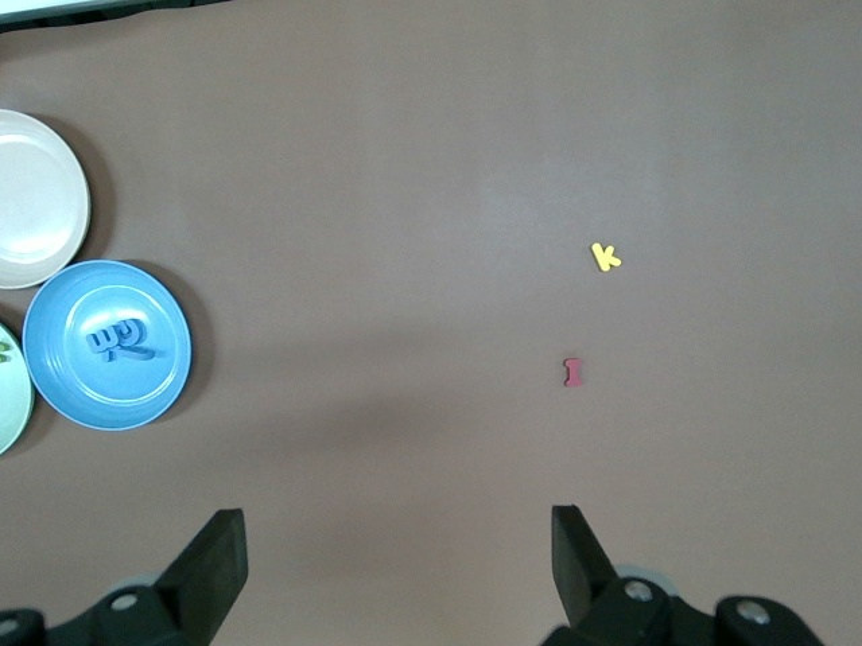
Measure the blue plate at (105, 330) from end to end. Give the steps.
Real size ~ 20.0 cm
Edge pixels: (46, 284), (169, 407)
Size in pixels = sqrt((169 - 46)**2 + (407 - 284)**2) = 174 px
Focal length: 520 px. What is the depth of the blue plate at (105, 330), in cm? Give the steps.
Distance = focal length * real size / size in pixels = 520 * 20.0 / 174 = 59.8 cm
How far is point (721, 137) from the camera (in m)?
0.564
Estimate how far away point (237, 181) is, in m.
0.592
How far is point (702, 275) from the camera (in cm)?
57.9
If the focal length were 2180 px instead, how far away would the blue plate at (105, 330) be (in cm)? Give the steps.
Distance = focal length * real size / size in pixels = 2180 * 20.0 / 174 = 250.6 cm
